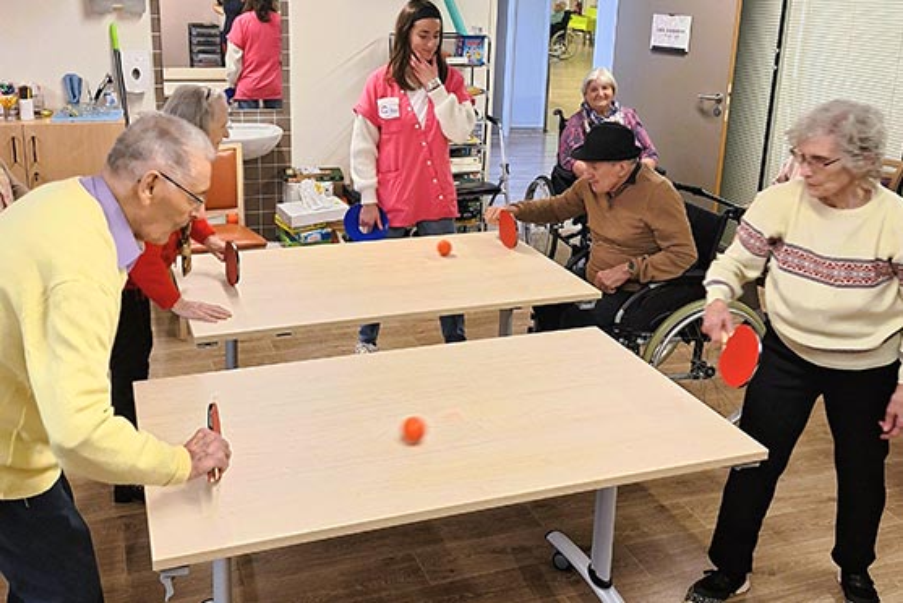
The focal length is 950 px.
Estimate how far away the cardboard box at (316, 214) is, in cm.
514.5
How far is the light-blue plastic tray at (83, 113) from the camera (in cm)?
484.8
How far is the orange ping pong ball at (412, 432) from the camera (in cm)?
205.3
